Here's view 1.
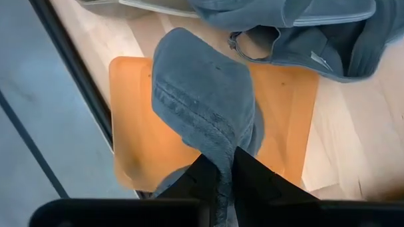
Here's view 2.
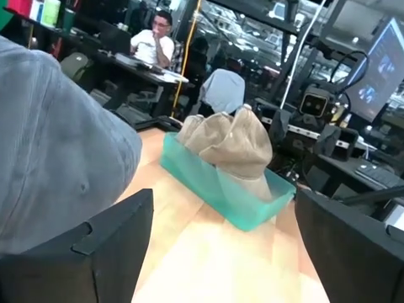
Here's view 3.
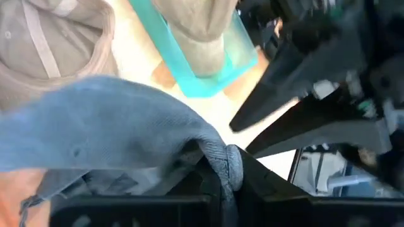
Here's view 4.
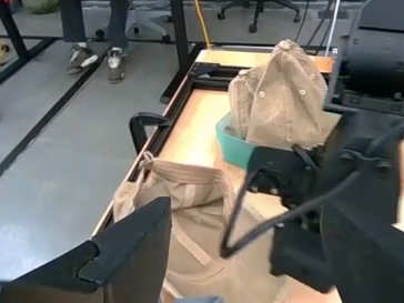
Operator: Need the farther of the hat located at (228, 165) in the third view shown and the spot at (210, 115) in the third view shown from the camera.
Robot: The spot at (210, 115) in the third view shown.
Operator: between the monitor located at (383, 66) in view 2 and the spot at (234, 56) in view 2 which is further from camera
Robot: The spot at (234, 56) in view 2.
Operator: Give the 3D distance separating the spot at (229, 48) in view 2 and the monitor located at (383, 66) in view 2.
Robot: ~2461mm.
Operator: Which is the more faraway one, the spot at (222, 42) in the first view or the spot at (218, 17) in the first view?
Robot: The spot at (222, 42) in the first view.
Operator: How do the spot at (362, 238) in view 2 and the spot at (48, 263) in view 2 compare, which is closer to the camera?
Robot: The spot at (48, 263) in view 2.
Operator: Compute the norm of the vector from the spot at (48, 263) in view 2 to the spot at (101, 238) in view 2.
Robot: ~20mm.
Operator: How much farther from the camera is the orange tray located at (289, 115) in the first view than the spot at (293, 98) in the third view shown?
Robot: 182mm.
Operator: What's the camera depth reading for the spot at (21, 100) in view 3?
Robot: ~236mm.
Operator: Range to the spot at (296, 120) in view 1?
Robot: ~306mm.
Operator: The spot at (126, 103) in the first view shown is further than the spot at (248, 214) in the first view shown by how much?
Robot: ~258mm.
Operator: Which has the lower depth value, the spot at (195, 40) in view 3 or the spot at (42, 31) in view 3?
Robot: The spot at (42, 31) in view 3.
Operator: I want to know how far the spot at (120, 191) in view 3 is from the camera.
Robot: ~295mm.
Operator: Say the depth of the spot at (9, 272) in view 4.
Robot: ~1480mm.
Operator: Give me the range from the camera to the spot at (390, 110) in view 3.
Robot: ~123mm.
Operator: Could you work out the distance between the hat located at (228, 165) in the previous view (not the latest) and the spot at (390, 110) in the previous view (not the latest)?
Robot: ~115mm.
